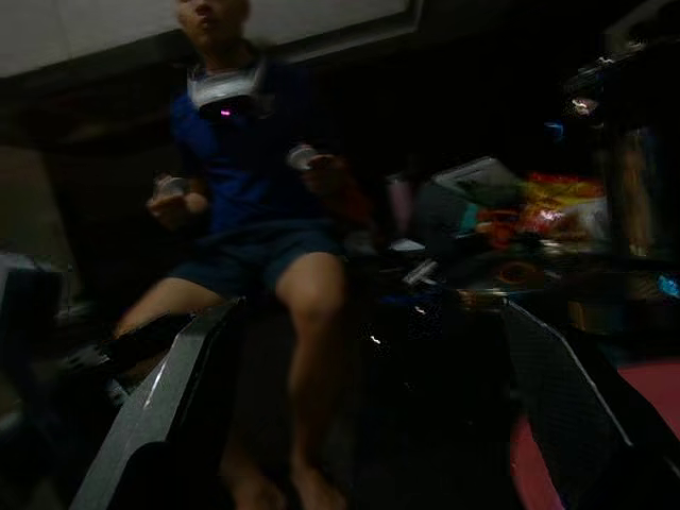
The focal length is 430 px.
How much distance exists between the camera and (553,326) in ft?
0.29

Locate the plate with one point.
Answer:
(531, 469)

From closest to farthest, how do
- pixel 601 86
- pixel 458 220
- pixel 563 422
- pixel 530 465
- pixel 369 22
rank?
pixel 563 422 → pixel 530 465 → pixel 601 86 → pixel 458 220 → pixel 369 22

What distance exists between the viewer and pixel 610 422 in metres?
0.07

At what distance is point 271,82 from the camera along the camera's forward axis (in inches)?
41.56

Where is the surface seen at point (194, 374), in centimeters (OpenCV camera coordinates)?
(-2.5, 2.2, 7.5)

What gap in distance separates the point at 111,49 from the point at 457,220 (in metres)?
0.94

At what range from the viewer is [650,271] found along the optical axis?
44.0cm

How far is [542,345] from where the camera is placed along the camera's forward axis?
0.293 feet

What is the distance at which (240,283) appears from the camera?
101.6 centimetres

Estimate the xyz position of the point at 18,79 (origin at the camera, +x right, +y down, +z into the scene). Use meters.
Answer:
(-0.822, -0.431, 1.104)

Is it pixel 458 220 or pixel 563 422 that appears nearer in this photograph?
pixel 563 422

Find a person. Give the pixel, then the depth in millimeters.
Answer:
(256, 202), 1077 millimeters

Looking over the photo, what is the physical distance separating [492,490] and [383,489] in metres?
0.06

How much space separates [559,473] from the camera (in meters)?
0.08

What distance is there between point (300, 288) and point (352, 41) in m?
0.74

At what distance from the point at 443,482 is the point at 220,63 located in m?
1.07

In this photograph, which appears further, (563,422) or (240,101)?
(240,101)

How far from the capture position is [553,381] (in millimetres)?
85
